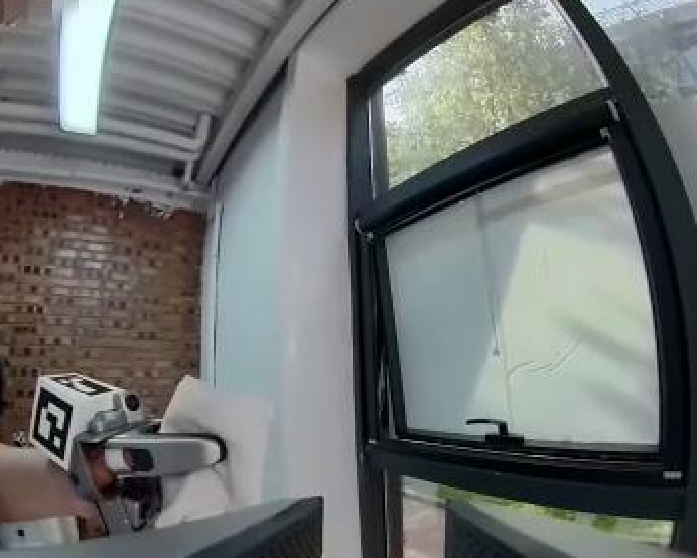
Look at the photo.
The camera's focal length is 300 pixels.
Input: How far away from the viewer does the point at (x=424, y=399) sit, in cm? Answer in a sentence.
Output: The distance between the camera and the point at (x=424, y=399) comes out to 92.9 centimeters.
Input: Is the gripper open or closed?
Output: The gripper is open.
Input: Work out how far the point located at (x=222, y=424) is from the camera's viewpoint. Answer in cm. Answer in a sentence.
Output: The distance from the camera to the point located at (x=222, y=424) is 21.7 centimeters.
Input: Calculate the distance from the point located at (x=222, y=424) to the point at (x=428, y=182). Answer in cm. Answer in a sentence.
Output: distance from the point located at (x=222, y=424) to the point at (x=428, y=182) is roughly 86.4 centimeters
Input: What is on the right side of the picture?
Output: A black-framed window
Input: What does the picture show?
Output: A room with a brick wall, a ceiling light, a large dark-framed window, and a hand-held device with a black-and-white marker at the lower left.
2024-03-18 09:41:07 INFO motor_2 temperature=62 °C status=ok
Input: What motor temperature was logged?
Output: The logged motor temperature was 62 °C.
Input: camera to the point at (x=305, y=144) distance pls
Answer in cm. Answer in a sentence.
Output: The z-distance from the camera to the point at (x=305, y=144) is 115.2 centimeters.
